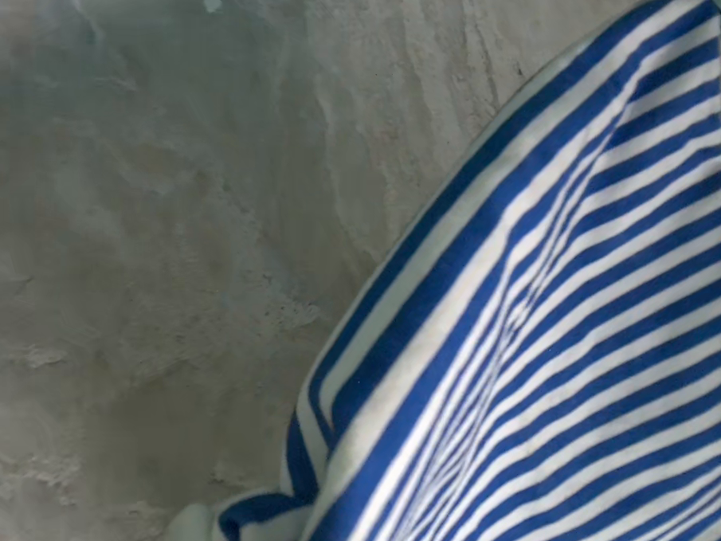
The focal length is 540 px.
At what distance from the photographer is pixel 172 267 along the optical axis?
217 millimetres

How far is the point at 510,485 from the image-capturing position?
177mm

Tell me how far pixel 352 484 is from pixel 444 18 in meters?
0.295

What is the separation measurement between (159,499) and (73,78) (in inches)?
6.37

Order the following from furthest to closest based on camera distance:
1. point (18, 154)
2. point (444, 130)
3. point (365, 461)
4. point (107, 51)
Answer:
point (444, 130) > point (107, 51) > point (18, 154) > point (365, 461)

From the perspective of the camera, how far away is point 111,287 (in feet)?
0.656

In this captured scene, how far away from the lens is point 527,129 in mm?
120

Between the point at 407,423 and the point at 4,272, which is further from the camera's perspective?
the point at 4,272

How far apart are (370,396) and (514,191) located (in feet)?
0.154

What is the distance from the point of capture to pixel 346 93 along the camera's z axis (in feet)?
0.932

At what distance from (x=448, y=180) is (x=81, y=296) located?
0.482 feet

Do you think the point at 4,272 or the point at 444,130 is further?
the point at 444,130

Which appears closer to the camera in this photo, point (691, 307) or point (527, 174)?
point (527, 174)

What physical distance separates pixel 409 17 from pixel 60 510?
28.2 cm

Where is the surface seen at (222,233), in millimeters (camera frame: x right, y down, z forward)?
(-61, -15, 233)

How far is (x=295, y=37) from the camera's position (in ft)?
0.888

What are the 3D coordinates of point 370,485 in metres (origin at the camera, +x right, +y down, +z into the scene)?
(0.001, 0.032, 0.084)

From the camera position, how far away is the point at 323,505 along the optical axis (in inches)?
3.22

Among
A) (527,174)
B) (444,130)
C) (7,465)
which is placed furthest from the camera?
(444,130)

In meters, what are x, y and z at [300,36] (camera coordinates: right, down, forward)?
(-0.031, -0.102, 0.273)

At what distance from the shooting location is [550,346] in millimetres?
179

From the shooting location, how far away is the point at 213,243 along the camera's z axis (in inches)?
9.03
